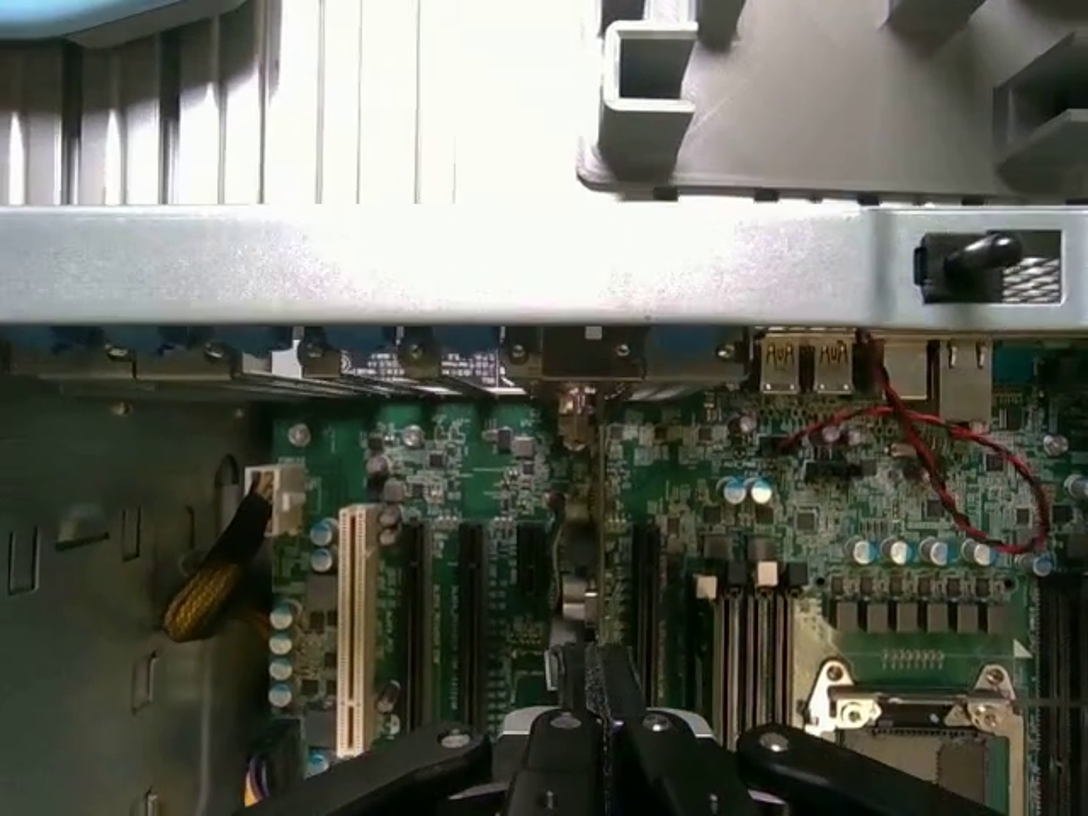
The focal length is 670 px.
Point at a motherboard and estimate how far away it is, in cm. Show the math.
Location: (776, 561)
Edge pixels: (272, 558), (1046, 586)
Size in pixels = sqrt((1046 - 272)^2 + (586 - 558)^2) = 775 px
Actual size ≈ 27.7 cm
Distance = focal length * actual size / size in pixels = 670 * 27.7 / 775 = 23.9 cm
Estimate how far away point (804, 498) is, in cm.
23.8
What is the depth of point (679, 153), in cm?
25.5
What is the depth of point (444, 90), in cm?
26.0
